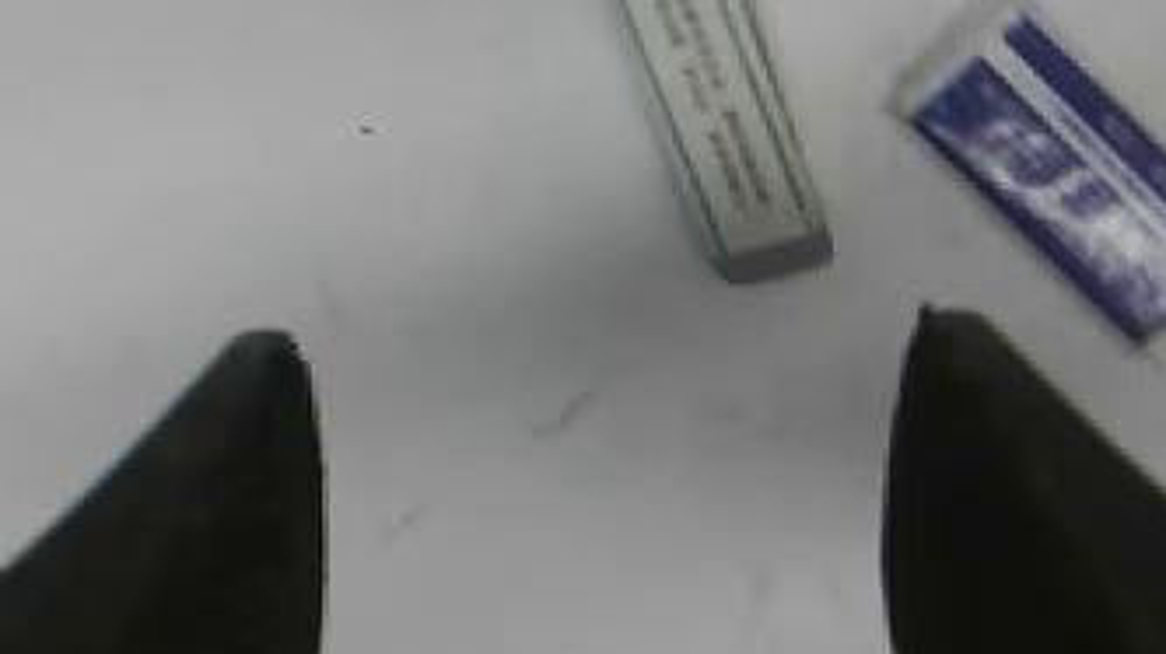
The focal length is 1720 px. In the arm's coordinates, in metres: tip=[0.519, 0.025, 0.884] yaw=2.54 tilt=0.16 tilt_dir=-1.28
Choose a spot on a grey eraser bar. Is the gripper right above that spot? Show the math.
Grey eraser bar: at (695, 47)
Where the gripper would land: (693, 56)
Gap right in the picture ≈ 0.000 m
Gap up in the picture ≈ 0.001 m
Picture right, in the arm's axes = (cos(yaw), sin(yaw)) = (cos(2.54), sin(2.54)) = (-0.824, 0.566)
Picture up, in the arm's axes = (-sin(yaw), cos(yaw)) = (-0.566, -0.824)
Move = gap right × picture right + gap up × picture up = 0.000 × (-0.824, 0.566) + 0.001 × (-0.566, -0.824) = (-0.001, -0.001) m
New position = tip + move = (0.519, 0.025) + (-0.001, -0.001) = (0.518, 0.024) m
Distance to move = √((-0.001)² + (-0.001)²) = 0.001 m
Lined up (within 0.02 m)? 0.001 < 0.02, so yes
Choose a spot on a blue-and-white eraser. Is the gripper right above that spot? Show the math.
Blue-and-white eraser: at (1080, 173)
Where the gripper would land: (693, 56)
Gap right in the picture ≈ 0.049 m
Gap up in the picture ≈ -0.013 m
Picture right, in the arm's axes = (cos(yaw), sin(yaw)) = (cos(2.54), sin(2.54)) = (-0.824, 0.566)
Picture up, in the arm's axes = (-sin(yaw), cos(yaw)) = (-0.566, -0.824)
Move = gap right × picture right + gap up × picture up = 0.049 × (-0.824, 0.566) + (-0.013) × (-0.566, -0.824) = (-0.033, 0.038) m
New position = tip + move = (0.519, 0.025) + (-0.033, 0.038) = (0.486, 0.063) m
Distance to move = √((-0.033)² + 0.038²) = 0.050 m
Lined up (within 0.02 m)? 0.050 ≥ 0.02, so no
